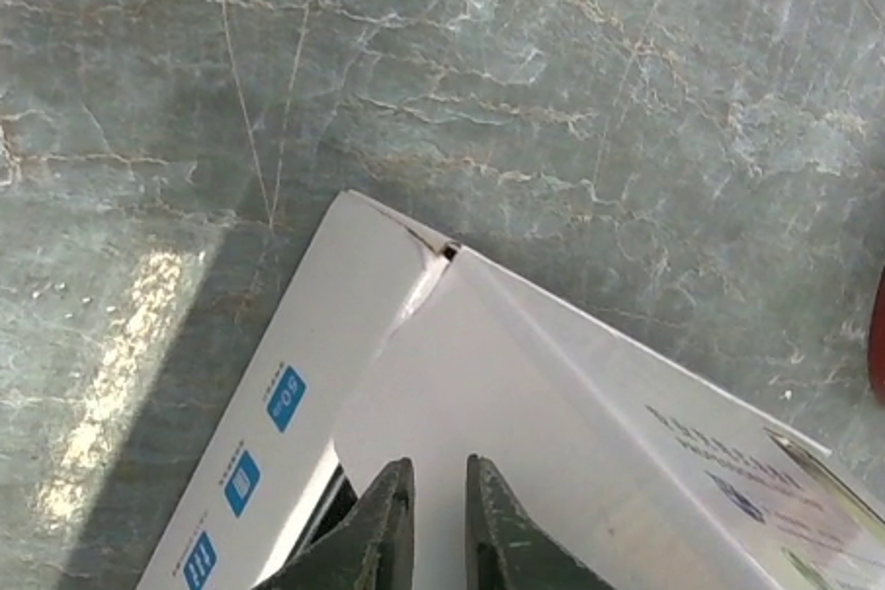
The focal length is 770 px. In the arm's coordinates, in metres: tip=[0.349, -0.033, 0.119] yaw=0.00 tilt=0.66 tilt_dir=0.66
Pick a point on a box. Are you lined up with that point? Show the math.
Box: at (407, 348)
Going straight down, the gripper lands at: (249, 292)
Error right in the image: about 0.016 m
Error up in the image: about 0.005 m (as if seen from straight overhead; perspective puts the point's pixel below the landing spot)
Image right, in the arm's axes = (cos(yaw), sin(yaw)) = (cos(0.00), sin(0.00)) = (1.000, 0.000)
Image up, in the arm's axes = (-sin(yaw), cos(yaw)) = (0.000, 1.000)
Move = error right * image right + error up * image up = 0.016 * (1.000, 0.000) + 0.005 * (0.000, 1.000) = (0.016, 0.005) m
Goal = tip + move = (0.349, -0.033) + (0.016, 0.005) = (0.365, -0.028) m
Distance to move = sqrt(0.016^2 + 0.005^2) = 0.017 m
Lined up (within 0.02 m)? 0.017 < 0.02, so yes
